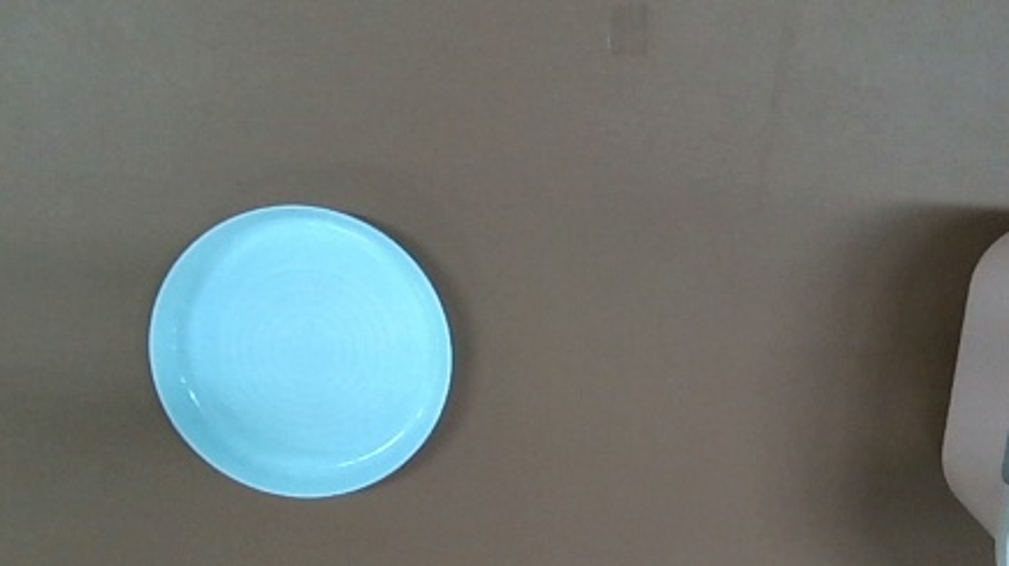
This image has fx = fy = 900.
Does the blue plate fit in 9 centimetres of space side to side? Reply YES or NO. NO
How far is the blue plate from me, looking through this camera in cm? ~57.0 centimetres
